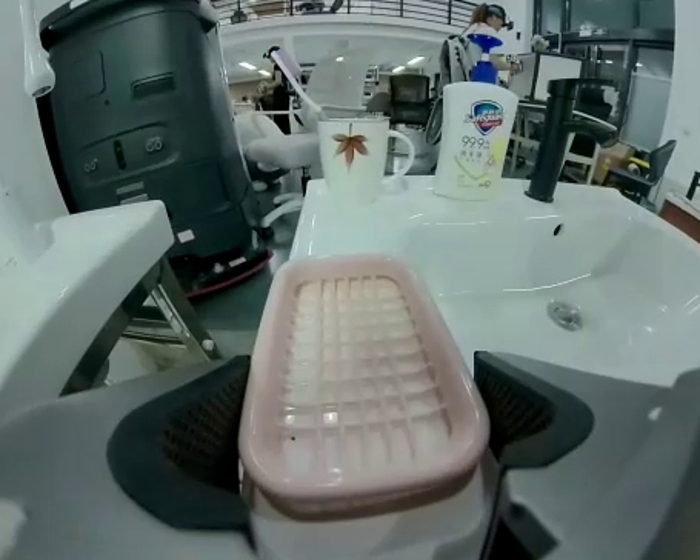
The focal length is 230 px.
Q: Which of these two is further from the camera: the surface at (568, 233), the surface at (345, 146)?
A: surface at (568, 233)
Q: Do you think the surface at (397, 85) or the surface at (434, 365) is closer to the camera?
A: surface at (434, 365)
Q: quick q: the surface at (433, 339) farther from cam than the surface at (348, 54)? Yes or no?
A: no
